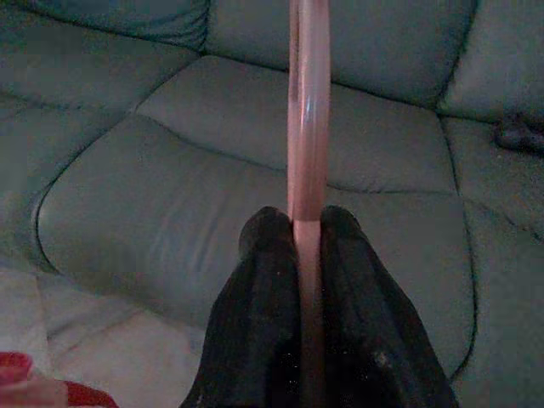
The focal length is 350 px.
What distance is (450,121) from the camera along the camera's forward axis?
0.626 meters

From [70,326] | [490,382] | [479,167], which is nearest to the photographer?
[490,382]

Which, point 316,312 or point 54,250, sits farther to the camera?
point 54,250

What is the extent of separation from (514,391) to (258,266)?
367mm

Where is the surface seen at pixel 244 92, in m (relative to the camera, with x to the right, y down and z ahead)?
(-0.046, -0.185, 0.583)

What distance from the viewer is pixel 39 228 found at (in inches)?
15.10

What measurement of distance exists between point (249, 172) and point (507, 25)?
20.90 inches

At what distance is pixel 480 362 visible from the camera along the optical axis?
0.317 meters

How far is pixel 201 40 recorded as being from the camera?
27.24 inches

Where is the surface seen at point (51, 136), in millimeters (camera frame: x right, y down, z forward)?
(-285, -83, 440)

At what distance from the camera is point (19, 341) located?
67.2cm

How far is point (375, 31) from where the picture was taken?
0.614 m

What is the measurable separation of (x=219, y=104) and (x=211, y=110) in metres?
0.022

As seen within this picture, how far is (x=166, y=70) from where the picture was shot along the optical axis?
608 millimetres

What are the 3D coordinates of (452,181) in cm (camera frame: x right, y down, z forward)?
(25.8, -2.7, 48.3)

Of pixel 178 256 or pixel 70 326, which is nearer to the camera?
pixel 178 256

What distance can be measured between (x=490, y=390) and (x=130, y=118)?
21.19 inches

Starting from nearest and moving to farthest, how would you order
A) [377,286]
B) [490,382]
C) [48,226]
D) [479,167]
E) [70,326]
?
[377,286] < [490,382] < [48,226] < [479,167] < [70,326]

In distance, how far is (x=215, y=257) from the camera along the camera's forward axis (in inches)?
14.31

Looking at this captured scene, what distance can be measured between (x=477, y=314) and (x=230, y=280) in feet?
1.170

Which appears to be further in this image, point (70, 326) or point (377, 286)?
point (70, 326)

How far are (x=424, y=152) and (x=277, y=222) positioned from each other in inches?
19.96

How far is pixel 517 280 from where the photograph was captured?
36.3cm
